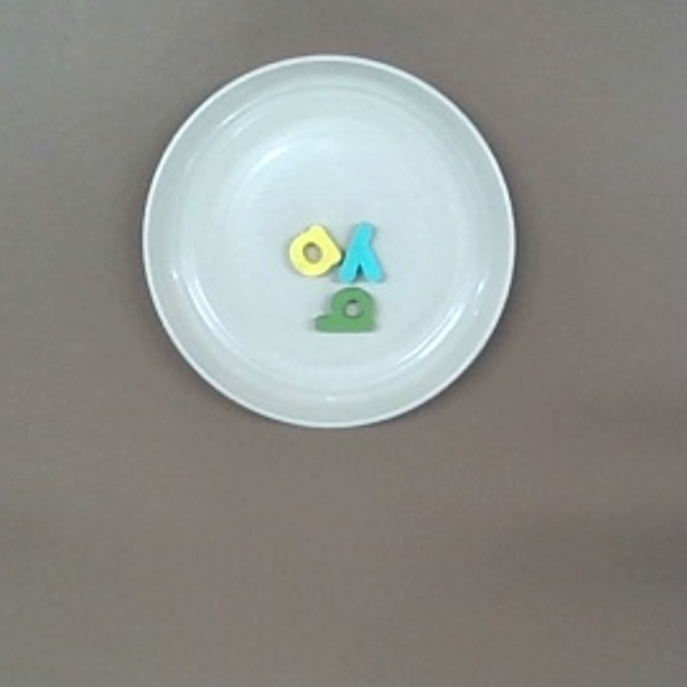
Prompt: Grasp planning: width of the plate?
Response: 19.7 centimetres

